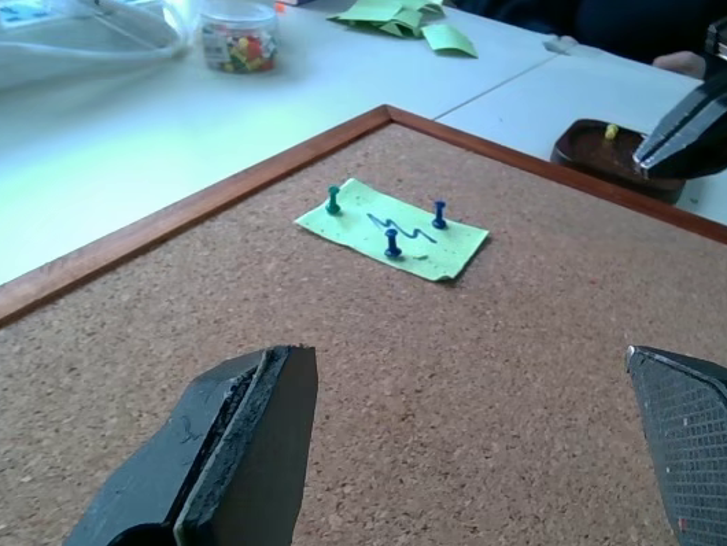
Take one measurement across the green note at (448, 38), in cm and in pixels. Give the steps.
True size ≈ 4.7 cm
Edges: (424, 35), (469, 41)
Apparent size = √((469 - 424)² + (41 - 35)²) = 45 px
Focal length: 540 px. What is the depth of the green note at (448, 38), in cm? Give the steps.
Distance from the camera = focal length · true size / apparent size = 540 · 4.7 / 45 = 56.4 cm
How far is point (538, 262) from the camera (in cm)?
26.3
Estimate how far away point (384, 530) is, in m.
0.155
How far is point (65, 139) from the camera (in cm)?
31.4
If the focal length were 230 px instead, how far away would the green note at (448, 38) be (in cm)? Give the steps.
Distance from the camera = focal length · true size / apparent size = 230 · 4.7 / 45 = 24.0 cm
